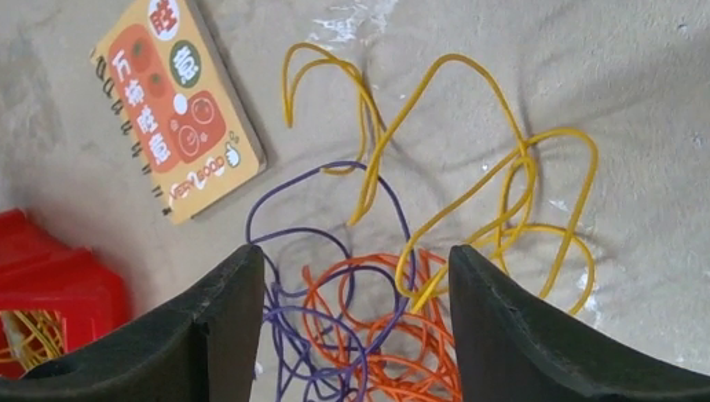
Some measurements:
For this image, determine the depth of point (55, 292). Measure in centimetres. Digits only.
34.3
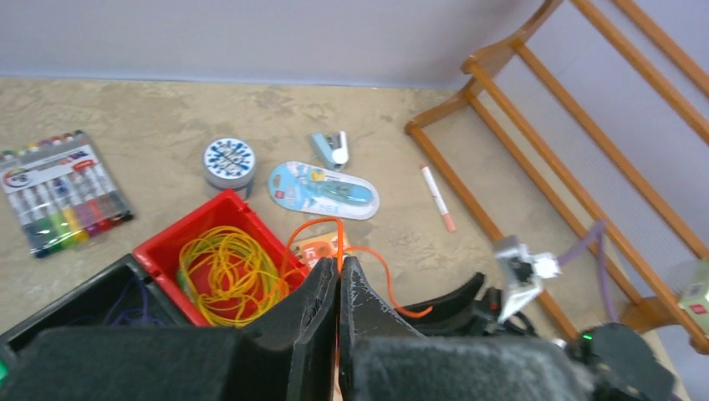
For this image, determine the depth of point (453, 84). Measure in centimetres. Digits only.
72.7
